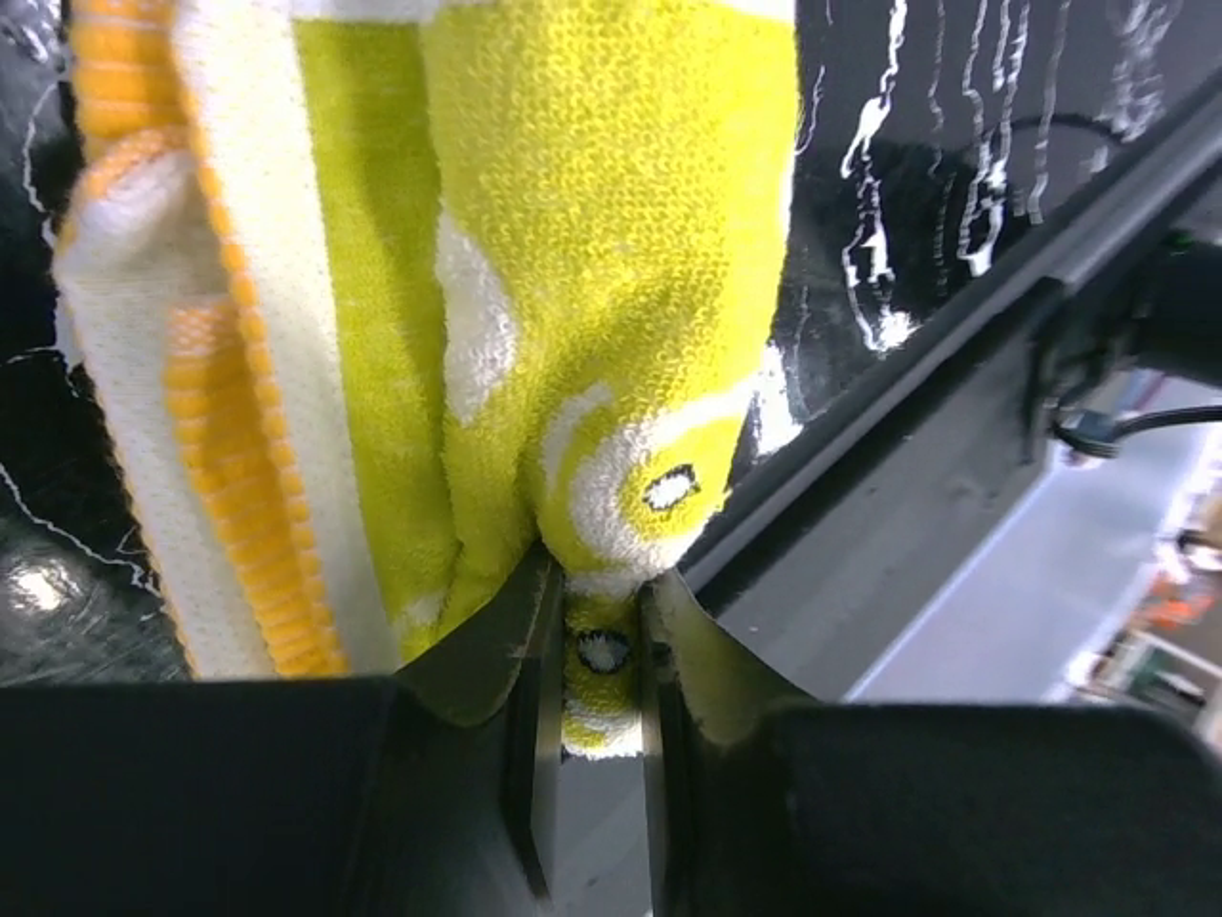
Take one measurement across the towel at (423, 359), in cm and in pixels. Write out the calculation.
True size ~ 9.3 cm
Edge pixels: (79, 337), (755, 382)
Size in pixels = sqrt((755 - 79)**2 + (382 - 337)**2) = 677 px
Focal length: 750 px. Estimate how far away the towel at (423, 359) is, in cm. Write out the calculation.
Distance = focal length * true size / size in pixels = 750 * 9.3 / 677 = 10.3 cm
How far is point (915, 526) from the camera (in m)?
0.308
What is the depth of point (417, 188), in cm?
10.4
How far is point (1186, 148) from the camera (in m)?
0.345
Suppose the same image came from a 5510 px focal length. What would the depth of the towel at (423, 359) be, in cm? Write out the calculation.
Distance = focal length * true size / size in pixels = 5510 * 9.3 / 677 = 75.7 cm
